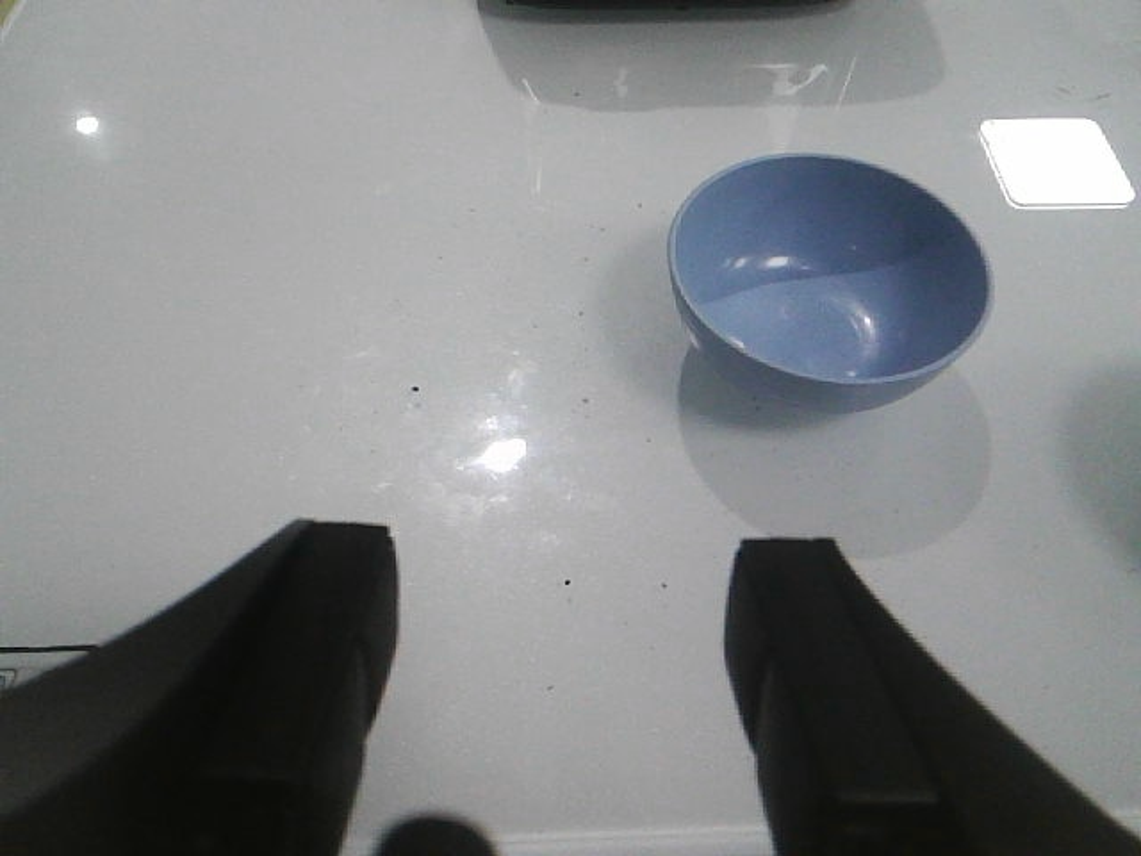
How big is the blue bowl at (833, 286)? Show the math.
True size: about 13.0 cm
Edge pixels: (669, 243), (982, 321)
Size in the image = sqrt((982 - 669)^2 + (321 - 243)^2) = 323 px
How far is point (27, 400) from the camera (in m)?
0.396
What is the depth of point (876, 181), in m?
0.409
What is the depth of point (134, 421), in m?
0.389
